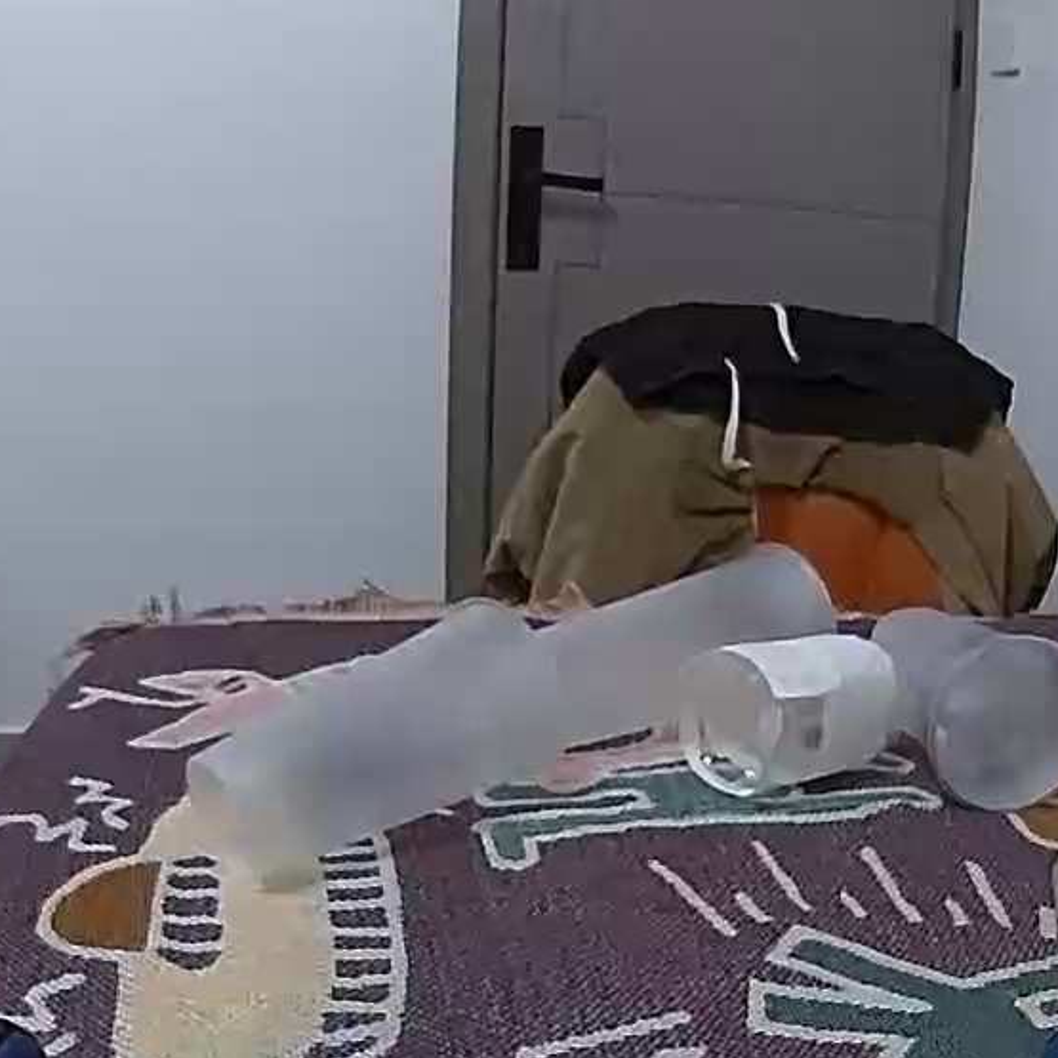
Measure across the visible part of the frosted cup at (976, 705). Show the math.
Actual size ≈ 7.9 cm
Edge pixels: (956, 795), (994, 627)
Size in pixels = √((994 − 956)² + (795 − 627)²) = 172 px
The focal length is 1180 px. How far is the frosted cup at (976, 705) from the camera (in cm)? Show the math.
Depth = focal length × actual size ÷ size in pixels = 1180 × 7.9 ÷ 172 = 54.2 cm
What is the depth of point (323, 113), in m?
1.639
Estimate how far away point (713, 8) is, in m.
1.644
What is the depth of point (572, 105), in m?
1.683
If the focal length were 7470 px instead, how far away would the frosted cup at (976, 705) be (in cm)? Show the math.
Depth = focal length × actual size ÷ size in pixels = 7470 × 7.9 ÷ 172 = 343.1 cm
